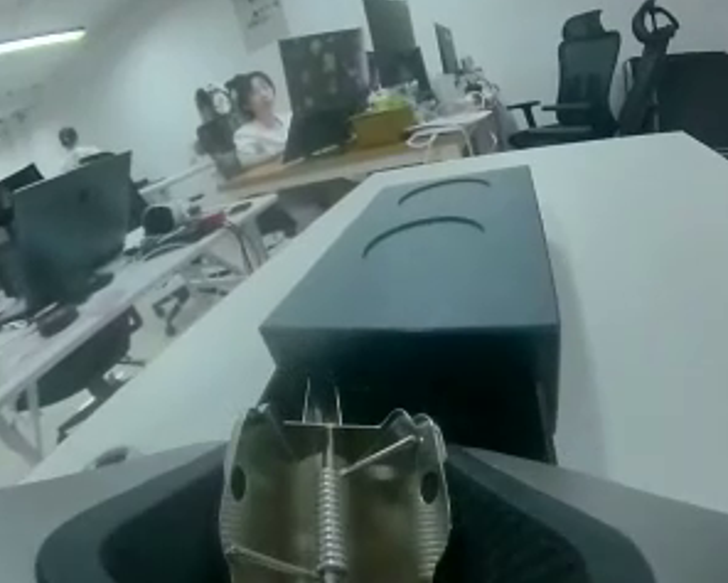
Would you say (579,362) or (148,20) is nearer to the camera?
(579,362)

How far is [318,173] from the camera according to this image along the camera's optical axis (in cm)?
136.5

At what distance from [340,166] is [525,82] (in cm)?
243.1

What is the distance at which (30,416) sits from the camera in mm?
574

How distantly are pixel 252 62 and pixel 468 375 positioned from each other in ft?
13.469

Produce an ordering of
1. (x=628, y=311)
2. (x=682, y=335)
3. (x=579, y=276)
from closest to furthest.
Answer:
(x=682, y=335), (x=628, y=311), (x=579, y=276)

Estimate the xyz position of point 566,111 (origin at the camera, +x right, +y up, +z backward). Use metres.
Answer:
(1.203, 1.030, -1.890)

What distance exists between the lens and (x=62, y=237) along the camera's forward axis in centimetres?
68.4

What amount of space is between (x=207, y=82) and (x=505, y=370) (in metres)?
4.481

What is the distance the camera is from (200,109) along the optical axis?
203.2 centimetres

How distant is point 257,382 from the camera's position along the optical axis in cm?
29.8

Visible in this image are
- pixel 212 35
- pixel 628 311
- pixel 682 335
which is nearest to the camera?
pixel 682 335

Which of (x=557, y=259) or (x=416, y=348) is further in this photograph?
(x=557, y=259)

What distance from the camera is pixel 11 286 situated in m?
1.314

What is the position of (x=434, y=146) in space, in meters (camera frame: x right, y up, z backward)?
(0.229, 0.464, -1.129)

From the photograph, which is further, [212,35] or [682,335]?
[212,35]

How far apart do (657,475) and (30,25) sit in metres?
5.785

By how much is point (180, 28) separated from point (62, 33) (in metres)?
1.472

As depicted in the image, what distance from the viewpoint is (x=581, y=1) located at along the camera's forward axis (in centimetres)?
225.2

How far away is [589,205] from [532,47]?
3099 mm

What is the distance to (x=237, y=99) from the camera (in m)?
1.979

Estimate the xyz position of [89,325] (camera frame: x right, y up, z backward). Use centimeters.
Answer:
(-46.3, -6.6, -54.0)

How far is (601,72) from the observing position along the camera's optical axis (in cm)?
202.0
